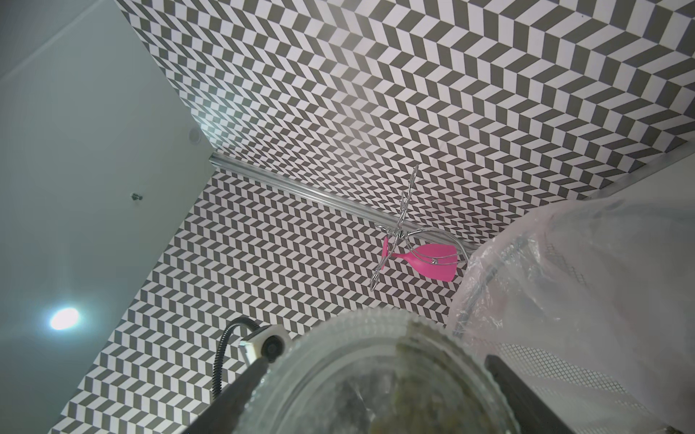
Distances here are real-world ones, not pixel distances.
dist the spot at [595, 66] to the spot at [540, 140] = 123 mm
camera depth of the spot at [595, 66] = 299 mm
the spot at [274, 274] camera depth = 703 mm
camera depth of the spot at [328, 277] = 720 mm
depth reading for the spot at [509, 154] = 458 mm
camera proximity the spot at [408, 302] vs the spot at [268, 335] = The spot at [268, 335]
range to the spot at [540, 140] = 411 mm
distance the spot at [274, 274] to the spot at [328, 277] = 156 mm
